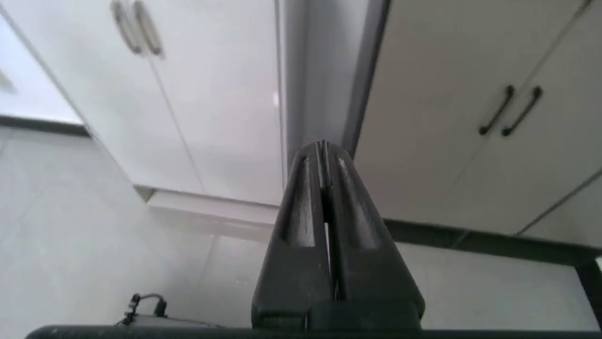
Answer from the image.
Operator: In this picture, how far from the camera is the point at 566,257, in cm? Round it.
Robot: 110 cm.
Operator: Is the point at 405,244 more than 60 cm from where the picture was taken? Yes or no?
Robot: Yes.
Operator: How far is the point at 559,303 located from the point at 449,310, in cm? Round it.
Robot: 39 cm.
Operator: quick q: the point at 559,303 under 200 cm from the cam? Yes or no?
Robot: Yes.
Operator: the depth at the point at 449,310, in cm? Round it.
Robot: 101 cm.
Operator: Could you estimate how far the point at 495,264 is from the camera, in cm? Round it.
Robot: 108 cm.
